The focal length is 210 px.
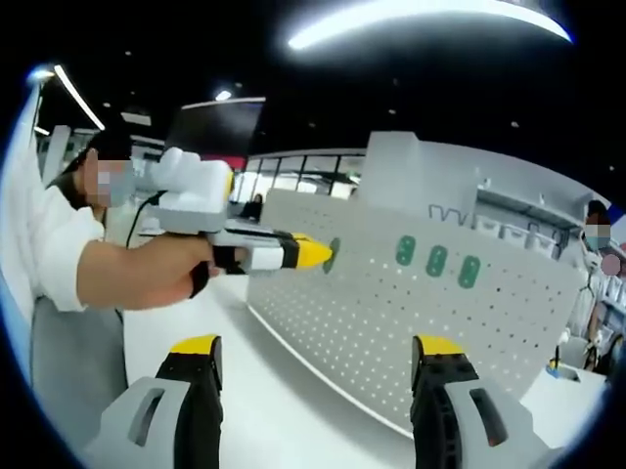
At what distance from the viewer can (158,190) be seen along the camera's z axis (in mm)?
141

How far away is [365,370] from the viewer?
31.4 cm

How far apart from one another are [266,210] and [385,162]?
103.84 inches

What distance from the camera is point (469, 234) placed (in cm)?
22.5

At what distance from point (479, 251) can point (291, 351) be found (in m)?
0.44

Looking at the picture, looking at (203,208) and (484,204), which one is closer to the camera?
(203,208)

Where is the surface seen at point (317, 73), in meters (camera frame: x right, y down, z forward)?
(0.010, -2.095, 1.957)

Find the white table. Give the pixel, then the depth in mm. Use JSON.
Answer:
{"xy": [253, 390], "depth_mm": 299}

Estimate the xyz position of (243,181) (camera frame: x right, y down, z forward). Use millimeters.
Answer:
(-1961, -1618, 5135)

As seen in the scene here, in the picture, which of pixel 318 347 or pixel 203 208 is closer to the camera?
pixel 203 208

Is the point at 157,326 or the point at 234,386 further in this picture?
the point at 157,326

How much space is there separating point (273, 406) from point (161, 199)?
1.167 ft

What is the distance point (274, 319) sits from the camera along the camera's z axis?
505mm

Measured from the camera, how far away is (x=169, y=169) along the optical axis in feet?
0.42

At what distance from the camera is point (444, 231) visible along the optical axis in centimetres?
25.1

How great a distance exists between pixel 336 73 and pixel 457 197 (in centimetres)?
212.6

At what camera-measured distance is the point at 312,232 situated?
43.1 cm

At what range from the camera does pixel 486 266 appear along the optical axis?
20.4 centimetres
